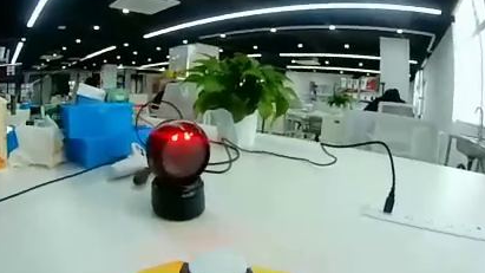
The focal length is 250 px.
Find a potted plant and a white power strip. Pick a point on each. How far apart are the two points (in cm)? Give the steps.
Potted plant: at (240, 88), depth ≈ 74.0 cm
White power strip: at (378, 215), depth ≈ 35.2 cm
Offset across the image ≈ 36.2 cm
Depth offset = 74.0 - 35.2 = 38.8 cm
Straight-line distance = sqrt(offset across the image^2 + depth offset^2) = sqrt(36.2^2 + 38.8^2) = 53.1 cm
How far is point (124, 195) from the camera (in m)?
0.411
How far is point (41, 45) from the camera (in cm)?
486.7
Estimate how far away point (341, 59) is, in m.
4.769
